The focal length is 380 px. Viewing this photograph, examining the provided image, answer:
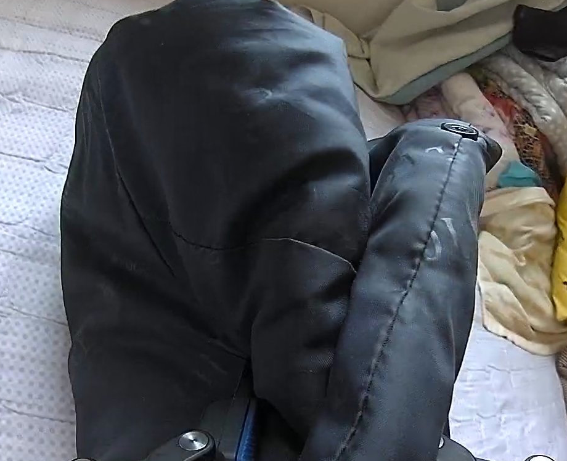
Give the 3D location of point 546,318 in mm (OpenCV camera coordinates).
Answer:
(516, 160, 598)

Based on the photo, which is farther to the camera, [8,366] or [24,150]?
[24,150]

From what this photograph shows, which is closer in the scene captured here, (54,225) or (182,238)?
(182,238)

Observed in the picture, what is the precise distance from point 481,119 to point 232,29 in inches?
27.03

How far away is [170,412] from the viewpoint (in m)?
0.12

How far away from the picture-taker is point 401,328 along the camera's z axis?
0.08 metres

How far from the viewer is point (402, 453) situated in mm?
65

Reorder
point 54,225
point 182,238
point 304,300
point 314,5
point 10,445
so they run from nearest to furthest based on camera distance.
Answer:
point 304,300, point 182,238, point 10,445, point 54,225, point 314,5

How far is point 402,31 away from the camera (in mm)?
758

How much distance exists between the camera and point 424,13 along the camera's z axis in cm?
70.6

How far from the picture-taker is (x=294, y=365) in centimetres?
9.0

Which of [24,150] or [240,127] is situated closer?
[240,127]

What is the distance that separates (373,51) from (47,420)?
0.90 meters

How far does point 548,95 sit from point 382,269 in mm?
765

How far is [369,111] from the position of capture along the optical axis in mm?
708

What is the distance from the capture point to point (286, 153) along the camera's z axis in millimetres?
107

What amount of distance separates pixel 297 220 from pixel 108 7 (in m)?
0.53

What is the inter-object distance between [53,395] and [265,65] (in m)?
0.22

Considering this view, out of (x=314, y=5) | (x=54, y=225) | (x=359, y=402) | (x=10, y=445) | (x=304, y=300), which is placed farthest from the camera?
(x=314, y=5)

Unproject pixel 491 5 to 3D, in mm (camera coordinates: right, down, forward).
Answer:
(433, -506, 626)

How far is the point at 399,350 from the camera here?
0.257 ft

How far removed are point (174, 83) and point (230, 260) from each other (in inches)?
2.68

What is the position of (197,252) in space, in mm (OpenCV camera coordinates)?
(-26, 7, 114)
